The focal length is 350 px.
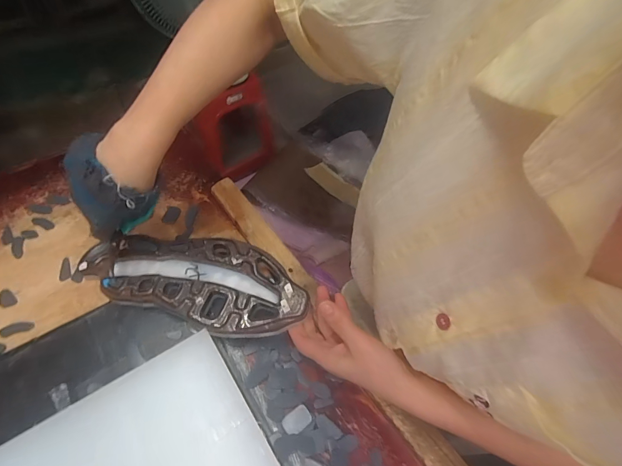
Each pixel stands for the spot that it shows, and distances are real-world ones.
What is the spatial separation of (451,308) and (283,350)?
0.223m

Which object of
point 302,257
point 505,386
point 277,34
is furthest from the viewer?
point 302,257

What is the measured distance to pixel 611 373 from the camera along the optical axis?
193 millimetres

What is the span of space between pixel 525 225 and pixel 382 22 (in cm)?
15.6

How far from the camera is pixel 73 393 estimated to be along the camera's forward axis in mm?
355

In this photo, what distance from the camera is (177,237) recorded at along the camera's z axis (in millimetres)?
489

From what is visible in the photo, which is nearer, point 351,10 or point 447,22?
point 447,22

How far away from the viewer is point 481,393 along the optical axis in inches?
10.27

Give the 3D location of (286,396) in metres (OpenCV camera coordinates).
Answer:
(-0.028, 0.180, 0.385)

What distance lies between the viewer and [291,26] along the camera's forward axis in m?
0.294

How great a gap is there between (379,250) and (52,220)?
1.577 feet

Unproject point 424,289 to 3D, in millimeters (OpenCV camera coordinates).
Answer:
(80, 41, 264)

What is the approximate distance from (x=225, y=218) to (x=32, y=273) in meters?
0.267

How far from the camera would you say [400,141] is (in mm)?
235

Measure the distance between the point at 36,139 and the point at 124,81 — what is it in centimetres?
59.6

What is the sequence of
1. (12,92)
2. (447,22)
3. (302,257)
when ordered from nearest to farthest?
(447,22) → (302,257) → (12,92)

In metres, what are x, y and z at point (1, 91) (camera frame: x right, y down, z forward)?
(-1.464, -0.669, 1.520)

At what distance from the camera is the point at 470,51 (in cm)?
19.2

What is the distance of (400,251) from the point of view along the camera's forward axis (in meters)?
0.267

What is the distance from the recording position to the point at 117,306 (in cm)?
41.4

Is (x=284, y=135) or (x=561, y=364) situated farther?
(x=284, y=135)

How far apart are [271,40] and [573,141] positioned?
28.4 cm
